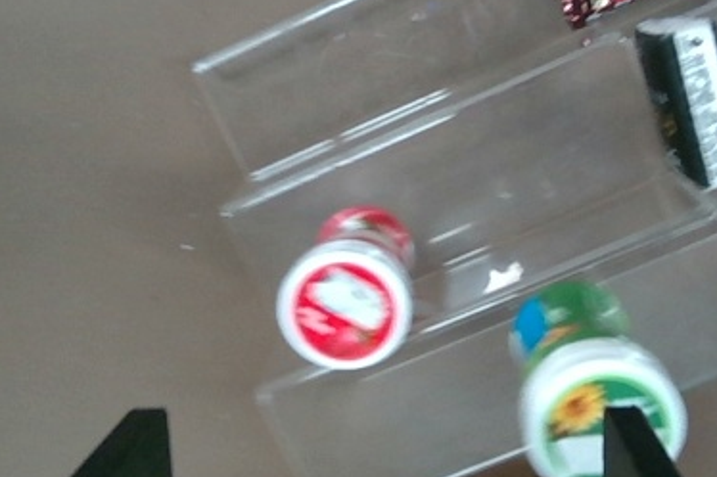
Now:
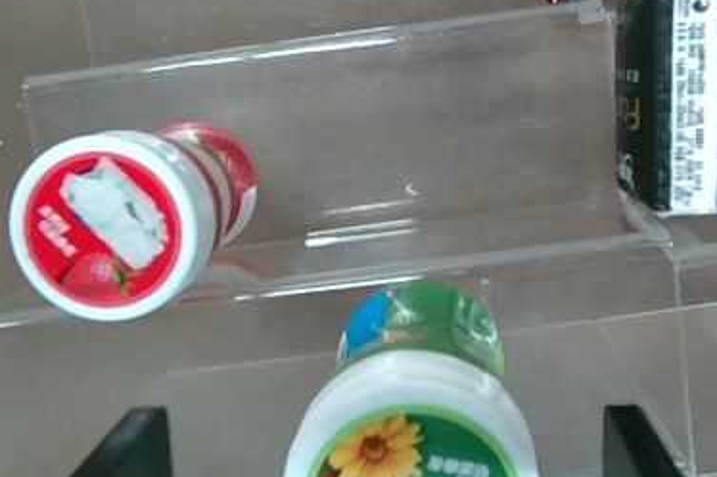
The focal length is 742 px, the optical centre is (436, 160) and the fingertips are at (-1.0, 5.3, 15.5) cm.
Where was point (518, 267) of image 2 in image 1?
[618, 256]
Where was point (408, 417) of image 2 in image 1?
[589, 384]
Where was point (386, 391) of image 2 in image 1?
[570, 374]
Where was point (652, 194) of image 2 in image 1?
[696, 177]
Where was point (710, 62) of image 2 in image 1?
[713, 77]
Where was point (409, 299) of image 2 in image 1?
[553, 301]
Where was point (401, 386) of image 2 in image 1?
[578, 368]
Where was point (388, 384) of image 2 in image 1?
[569, 369]
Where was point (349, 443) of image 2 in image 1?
[559, 407]
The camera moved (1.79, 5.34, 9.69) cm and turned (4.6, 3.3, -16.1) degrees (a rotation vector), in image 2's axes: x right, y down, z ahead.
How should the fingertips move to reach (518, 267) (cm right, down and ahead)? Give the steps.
In image 1: (618, 256)
Lens distortion: small
Without the rotation = (618, 256) rotated by (-4.6, -3.3, 16.1) degrees = (534, 356)
Shift in y = 356 − 267 = 89 px
Pixels from centre = 356 − 160 = 196 px
Depth = (focal length × move down − pixels from centre × move ahead) / shift = (742 × 5.34 − 196 × 9.69) / 89 = (3962.28 − 1899.24) / 89 = 2063.04 / 89 = 23.2 cm
Right of the camera = (x − centre x) × depth / focal length = (518 − 436) × 23.2 / 742 = 2.6 cm
Down from the camera = (y − centre y) × depth / focal length = (267 − 160) × 23.2 / 742 = 3.3 cm
Offset = (right, down, depth) − fingertips = (2.6, 3.3, 23.2) − (-1.0, 5.3, 15.5) = (3.6, -2.0, 7.7) cm
Between the fingers? no
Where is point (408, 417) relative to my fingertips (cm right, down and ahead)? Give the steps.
In image 1: (589, 384)
Lens distortion: small
Without the rotation = (589, 384) rotated by (-4.6, -3.3, 16.1) degrees = (472, 477)
Shift in x = 472 − 408 = 64 px
Pixels from centre = 472 − 436 = 36 px
Depth = (focal length × move right − pixels from centre × move ahead) / shift = (742 × 1.79 − 36 × 9.69) / 64 = (1328.18 − 348.84) / 64 = 979.34 / 64 = 15.3 cm
Right of the camera = (x − centre x) × depth / focal length = (408 − 436) × 15.3 / 742 = -0.6 cm
Down from the camera = (y − centre y) × depth / focal length = (417 − 160) × 15.3 / 742 = 5.3 cm
Offset = (right, down, depth) − fingertips = (-0.6, 5.3, 15.3) − (-1.0, 5.3, 15.5) = (0.4, 0.0, -0.2) cm
Between the fingers? yes
